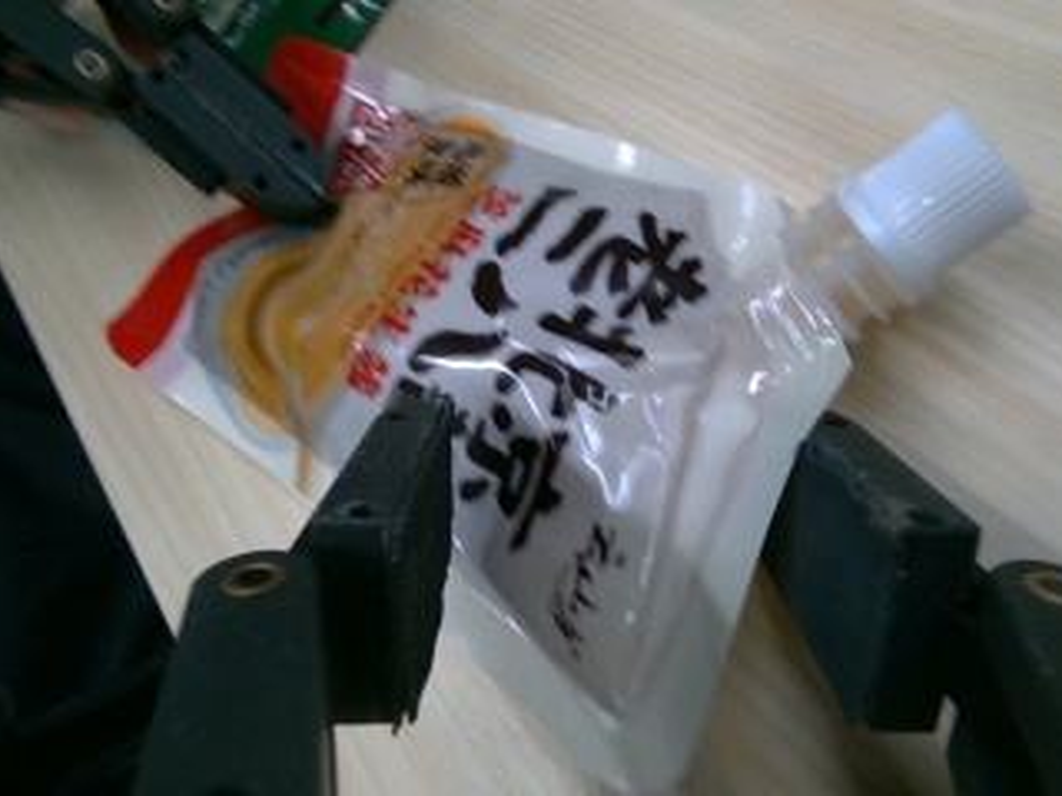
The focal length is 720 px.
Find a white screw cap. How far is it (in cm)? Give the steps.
Position in the image: (934, 197)
Opposite edges: (901, 151), (969, 253)
Size in the image = sqrt((969 - 901)^2 + (253 - 151)^2) = 123 px
Actual size: about 1.6 cm
Depth = focal length * actual size / size in the image = 720 * 1.6 / 123 = 9.4 cm
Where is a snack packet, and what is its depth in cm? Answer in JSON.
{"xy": [569, 280], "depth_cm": 11.7}
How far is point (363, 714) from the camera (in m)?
0.072
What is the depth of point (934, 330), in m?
0.112
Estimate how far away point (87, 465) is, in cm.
28.2
